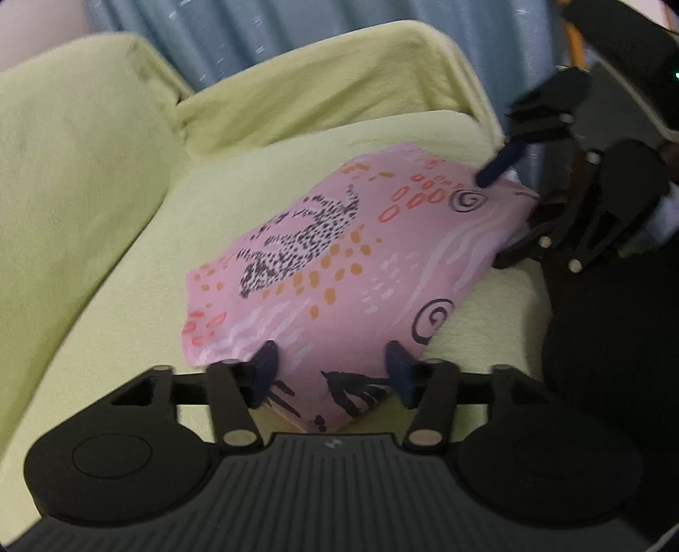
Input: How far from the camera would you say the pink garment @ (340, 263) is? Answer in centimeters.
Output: around 22.4 centimeters
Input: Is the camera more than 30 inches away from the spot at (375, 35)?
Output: no
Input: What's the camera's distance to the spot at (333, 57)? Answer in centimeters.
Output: around 48.0 centimeters
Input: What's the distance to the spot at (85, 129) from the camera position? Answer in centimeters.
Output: around 38.8 centimeters
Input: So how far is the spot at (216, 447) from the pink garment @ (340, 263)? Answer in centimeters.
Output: around 17.4 centimeters
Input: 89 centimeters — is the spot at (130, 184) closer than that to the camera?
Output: yes
